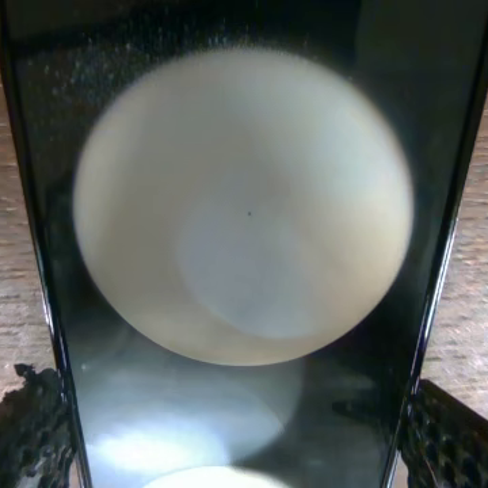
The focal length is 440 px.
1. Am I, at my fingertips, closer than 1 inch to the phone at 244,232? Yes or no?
no
